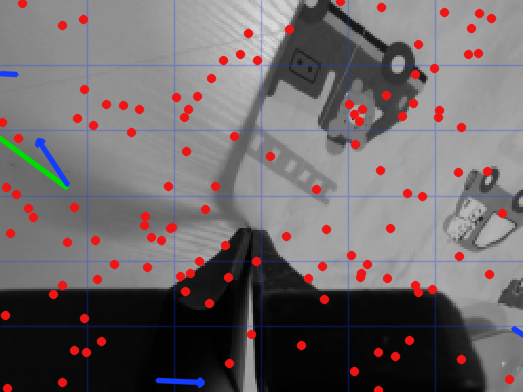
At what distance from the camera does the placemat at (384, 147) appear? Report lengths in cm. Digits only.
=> 16.6
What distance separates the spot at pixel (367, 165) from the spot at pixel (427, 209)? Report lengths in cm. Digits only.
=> 6.3
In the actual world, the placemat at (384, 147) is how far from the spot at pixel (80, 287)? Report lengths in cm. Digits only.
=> 16.3
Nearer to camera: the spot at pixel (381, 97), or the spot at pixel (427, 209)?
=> spot at pixel (381, 97)
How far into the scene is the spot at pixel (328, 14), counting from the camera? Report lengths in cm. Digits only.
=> 13.0
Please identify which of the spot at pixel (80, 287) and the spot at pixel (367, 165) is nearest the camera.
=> spot at pixel (80, 287)
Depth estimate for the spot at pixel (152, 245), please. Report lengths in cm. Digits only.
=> 14.5
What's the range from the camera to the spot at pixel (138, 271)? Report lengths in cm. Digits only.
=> 14.8
